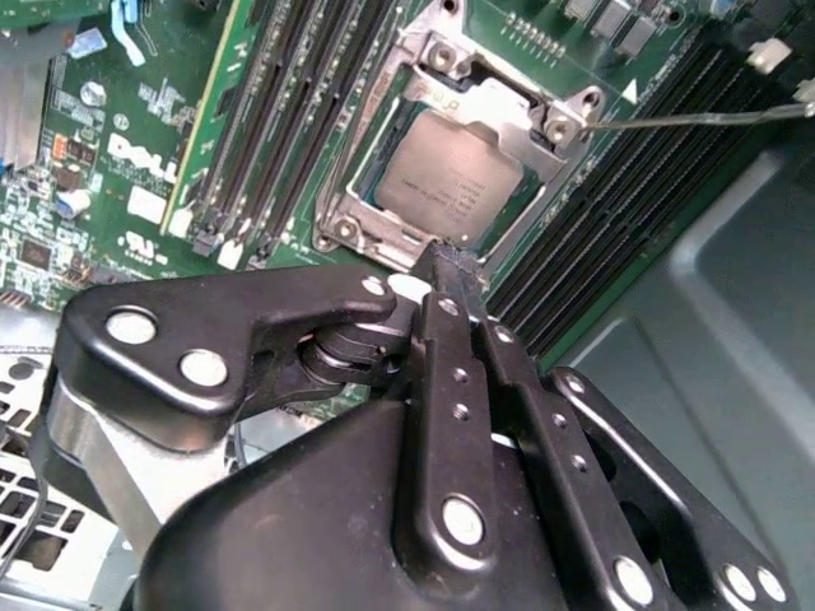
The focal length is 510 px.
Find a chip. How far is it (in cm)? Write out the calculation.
Pixel: (448, 181)
Edges: (396, 151), (497, 213)
Size in the image = sqrt((497 - 396)**2 + (213 - 151)**2) = 119 px
Actual size ~ 4.3 cm
Depth = focal length * actual size / size in the image = 510 * 4.3 / 119 = 18.4 cm
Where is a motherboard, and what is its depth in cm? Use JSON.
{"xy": [201, 136], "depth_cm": 15.3}
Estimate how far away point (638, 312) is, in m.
0.201
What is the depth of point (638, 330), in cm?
19.7
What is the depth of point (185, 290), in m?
0.081
